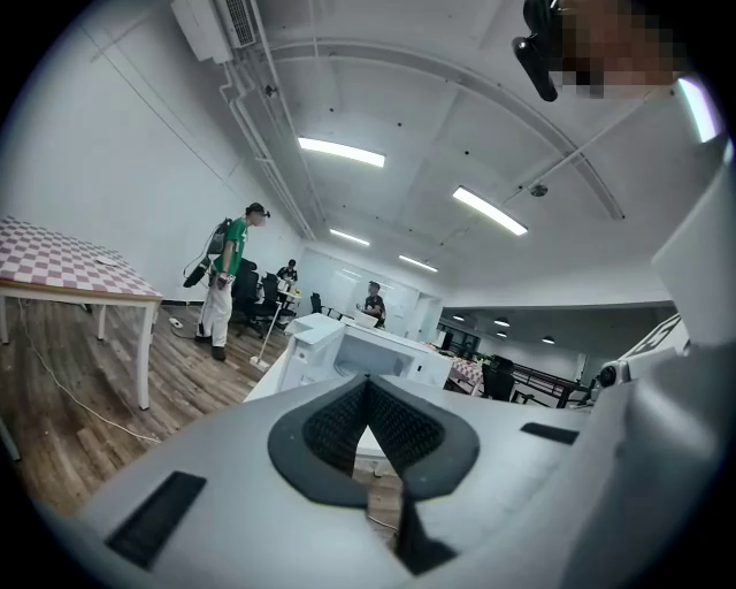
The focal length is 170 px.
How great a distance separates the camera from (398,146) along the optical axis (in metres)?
2.37

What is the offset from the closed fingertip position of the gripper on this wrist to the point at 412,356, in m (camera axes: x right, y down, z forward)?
(0.164, 0.197, 0.510)

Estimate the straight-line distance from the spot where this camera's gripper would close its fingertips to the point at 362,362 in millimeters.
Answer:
792

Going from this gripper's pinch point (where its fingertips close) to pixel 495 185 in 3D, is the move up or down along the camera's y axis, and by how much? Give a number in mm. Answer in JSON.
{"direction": "up", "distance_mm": 1827}

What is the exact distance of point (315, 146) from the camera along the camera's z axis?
1.89 m

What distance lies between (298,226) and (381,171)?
333.9cm

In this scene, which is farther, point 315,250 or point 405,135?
point 315,250

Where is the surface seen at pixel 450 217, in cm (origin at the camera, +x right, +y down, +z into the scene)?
(201.5, -174.3, 377.9)

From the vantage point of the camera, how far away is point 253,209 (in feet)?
5.62

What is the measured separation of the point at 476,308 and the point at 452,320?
54.73 inches

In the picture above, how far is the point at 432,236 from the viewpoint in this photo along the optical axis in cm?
493.9

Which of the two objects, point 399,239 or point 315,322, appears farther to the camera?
point 399,239

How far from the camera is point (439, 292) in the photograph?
571.8cm

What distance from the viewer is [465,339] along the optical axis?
5481mm

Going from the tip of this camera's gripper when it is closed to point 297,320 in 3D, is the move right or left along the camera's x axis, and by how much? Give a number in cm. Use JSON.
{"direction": "left", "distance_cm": 66.6}

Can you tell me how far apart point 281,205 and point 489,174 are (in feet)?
15.09

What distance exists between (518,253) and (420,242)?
10.002ft

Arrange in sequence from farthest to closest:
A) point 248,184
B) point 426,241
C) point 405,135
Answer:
point 426,241, point 248,184, point 405,135

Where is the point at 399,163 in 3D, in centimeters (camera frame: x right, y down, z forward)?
(60.7, -233.8, 276.7)

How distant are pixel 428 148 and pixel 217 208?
359.4cm

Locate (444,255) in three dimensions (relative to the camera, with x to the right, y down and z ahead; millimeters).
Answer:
(2709, -1189, 5691)

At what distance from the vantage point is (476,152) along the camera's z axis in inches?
74.59

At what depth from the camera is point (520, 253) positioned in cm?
311.4

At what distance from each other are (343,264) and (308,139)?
4.20 metres

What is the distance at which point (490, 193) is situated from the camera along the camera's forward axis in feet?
8.19

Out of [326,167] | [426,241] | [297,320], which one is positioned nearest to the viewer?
[297,320]

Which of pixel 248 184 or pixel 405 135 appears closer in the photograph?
pixel 405 135
